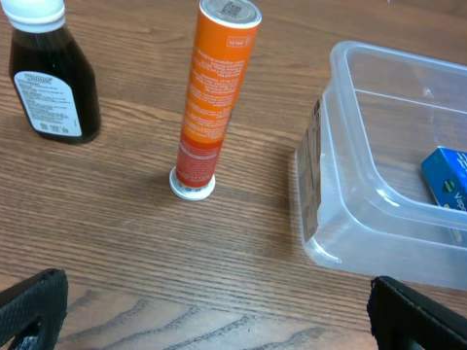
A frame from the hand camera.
Treated as a south-up map, would the white cap near (35, 16) lie to the south of the dark bottle near (51, 71)? yes
If the goal is to get the dark bottle near (51, 71) nearer the photo's vertical midline, should I tap its right or left side? left
If a laser pointer's dot moved from the white cap near (35, 16) to the orange tube bottle near (230, 18) on a screen displaying this picture, would it travel right or left? right
Shove the white cap near (35, 16) toward the orange tube bottle near (230, 18): does it go left or right in this picture? right
Pulled directly away from the camera, would the dark bottle near (51, 71) lead the way ahead of the orange tube bottle near (230, 18)? yes
Does the container near (409, 103) appear somewhere other than left of the photo's centre? yes
